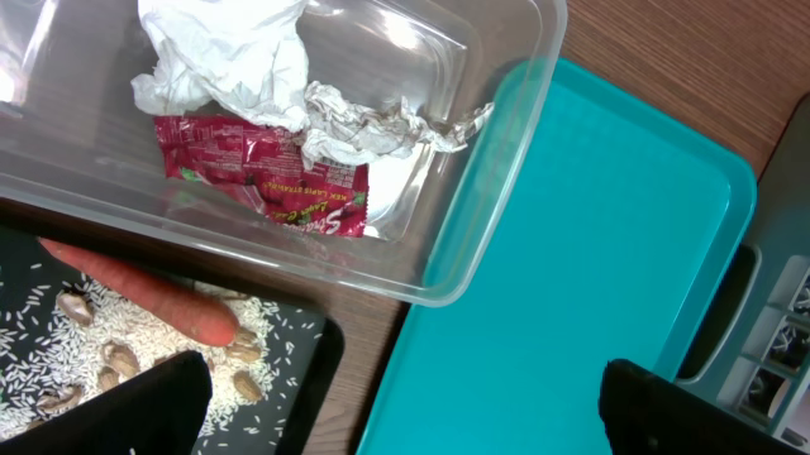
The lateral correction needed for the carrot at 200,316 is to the left.
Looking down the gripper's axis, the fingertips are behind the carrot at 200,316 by 5.7 inches.
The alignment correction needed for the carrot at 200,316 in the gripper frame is 5.3 inches to the left and 3.9 inches down.
